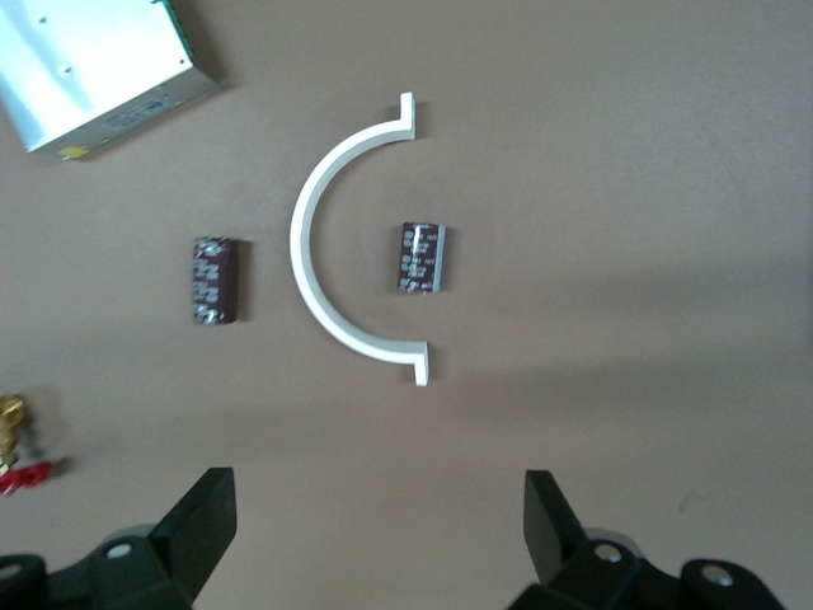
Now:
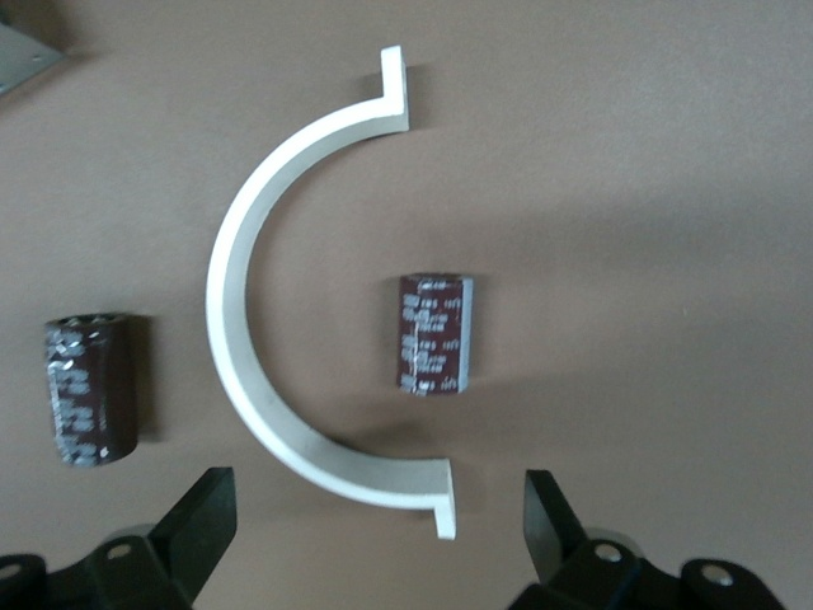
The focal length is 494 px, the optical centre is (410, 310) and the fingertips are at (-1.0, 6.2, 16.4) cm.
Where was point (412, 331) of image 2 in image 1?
[408, 252]
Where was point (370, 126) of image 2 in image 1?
[391, 135]
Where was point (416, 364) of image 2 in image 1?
[409, 271]
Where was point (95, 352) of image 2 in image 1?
[223, 255]
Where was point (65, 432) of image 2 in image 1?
[200, 302]
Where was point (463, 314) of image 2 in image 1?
[437, 244]
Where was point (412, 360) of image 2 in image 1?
[407, 269]
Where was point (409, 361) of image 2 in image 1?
[405, 270]
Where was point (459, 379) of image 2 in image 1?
[433, 283]
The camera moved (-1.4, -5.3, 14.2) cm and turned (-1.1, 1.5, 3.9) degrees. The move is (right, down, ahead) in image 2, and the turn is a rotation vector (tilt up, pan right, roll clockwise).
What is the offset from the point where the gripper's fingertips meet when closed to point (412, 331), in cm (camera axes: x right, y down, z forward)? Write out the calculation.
Match in image 1: (408, 252)
Lens distortion: small
Without the rotation = (408, 252) rotated by (1.1, -1.5, -3.9) degrees = (391, 243)
Disparity in y = 243 - 331 = -88 px
Pixels from centre = 243 - 310 = -67 px
Depth = (focal length · move down - pixels from centre · move ahead) / disparity = (494 · (-5.3) - (-67) · 14.2) / (-88) = (-2618.2 - (-951.4)) / (-88) = -1666.8 / (-88) = 18.9 cm
Right of the camera = (x - centre x) · depth / focal length = (412 - 410) · 18.9 / 494 = 0.1 cm
Down from the camera = (y - centre y) · depth / focal length = (331 - 310) · 18.9 / 494 = 0.8 cm
From the fingertips = (right, down, depth) - fingertips = (0.1, 0.8, 18.9) - (-1.0, 6.2, 16.4) = (1.1, -5.4, 2.5) cm
Between the fingers? no
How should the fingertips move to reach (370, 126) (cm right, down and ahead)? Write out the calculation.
Match in image 1: (391, 135)
Lens distortion: small
Without the rotation = (391, 135) rotated by (1.1, -1.5, -3.9) degrees = (366, 126)
Disparity in x = 366 - 370 = -4 px, too small to triangulate
Depth by eye ≈ 19.0 cm
Right of the camera = (x - centre x) · depth / focal length = (370 - 410) · 19.0 / 494 = -1.5 cm
Down from the camera = (y - centre y) · depth / focal length = (126 - 310) · 19.0 / 494 = -7.1 cm
From the fingertips = (right, down, depth) - fingertips = (-1.5, -7.1, 19.0) - (-1.0, 6.2, 16.4) = (-0.5, -13.3, 2.6) cm
Between the fingers? no
